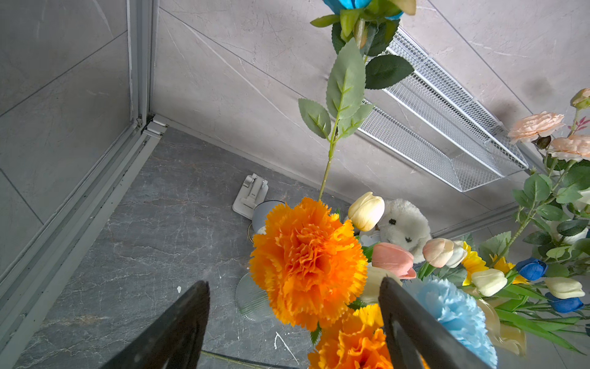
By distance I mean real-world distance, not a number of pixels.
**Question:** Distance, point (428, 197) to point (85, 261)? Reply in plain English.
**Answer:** The vector from point (428, 197) to point (85, 261) has a length of 93.6cm.

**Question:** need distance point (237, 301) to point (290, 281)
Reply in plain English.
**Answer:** The estimated distance from point (290, 281) to point (237, 301) is 33.2cm.

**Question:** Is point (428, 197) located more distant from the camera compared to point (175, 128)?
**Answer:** yep

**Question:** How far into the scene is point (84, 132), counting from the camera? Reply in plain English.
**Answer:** The camera is separated from point (84, 132) by 36.0cm.

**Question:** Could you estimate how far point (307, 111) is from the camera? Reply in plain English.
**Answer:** The picture puts point (307, 111) at a depth of 20.2cm.

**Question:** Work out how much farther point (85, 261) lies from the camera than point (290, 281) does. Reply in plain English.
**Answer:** Seen from the camera, point (85, 261) lies further off than point (290, 281) by about 19.7cm.

